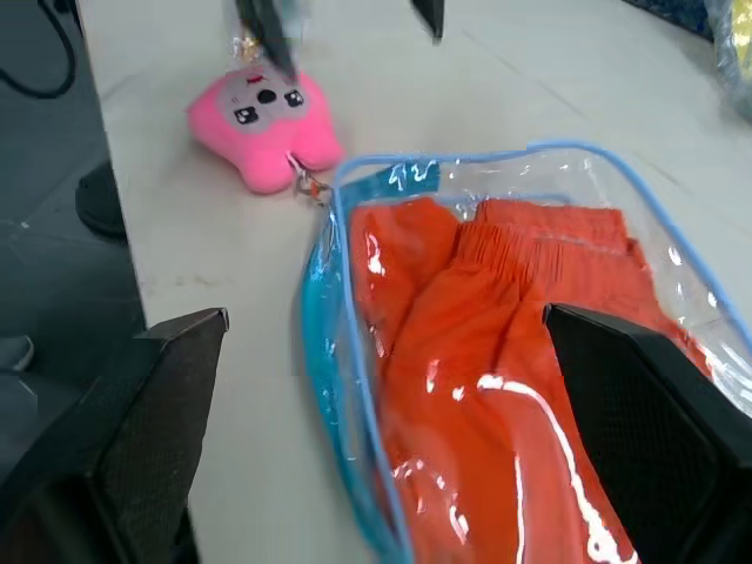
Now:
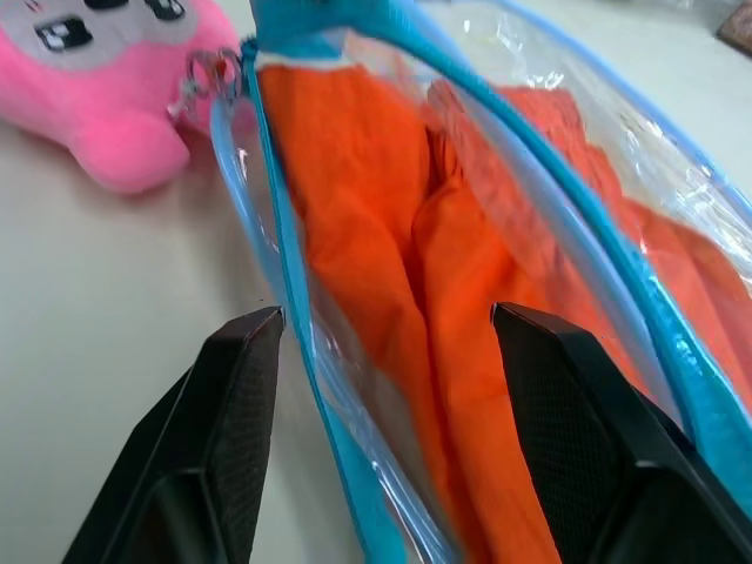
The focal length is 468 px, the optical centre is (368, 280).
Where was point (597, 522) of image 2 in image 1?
on the gripper
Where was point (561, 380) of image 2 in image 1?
on the gripper
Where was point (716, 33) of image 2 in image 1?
out of view
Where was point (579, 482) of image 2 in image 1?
on the gripper
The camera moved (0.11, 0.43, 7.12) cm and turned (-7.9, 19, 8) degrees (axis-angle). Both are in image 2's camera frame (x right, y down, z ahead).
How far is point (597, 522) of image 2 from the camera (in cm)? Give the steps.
In image 1: it moves with the camera, so can't triangulate
Depth ≈ 6.2 cm
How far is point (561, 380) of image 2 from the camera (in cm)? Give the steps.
In image 1: it moves with the camera, so can't triangulate
Depth ≈ 7.1 cm
